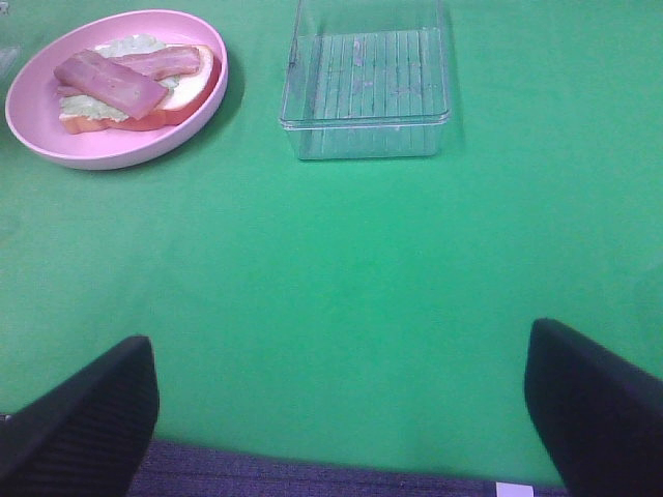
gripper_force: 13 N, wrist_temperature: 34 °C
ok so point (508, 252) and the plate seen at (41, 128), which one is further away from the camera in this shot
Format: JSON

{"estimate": "plate seen at (41, 128)"}

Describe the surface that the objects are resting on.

The objects are resting on a smooth, plain green surface.

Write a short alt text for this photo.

A wrist-camera view of a green tabletop with food on a pink plate and a clear plastic container, with dark gripper fingers at the lower corners.

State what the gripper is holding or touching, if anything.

The gripper isn't holding or touching anything.

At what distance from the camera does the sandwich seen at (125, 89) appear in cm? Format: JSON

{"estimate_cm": 47.3}

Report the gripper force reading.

The gripper force reading is 13 N.

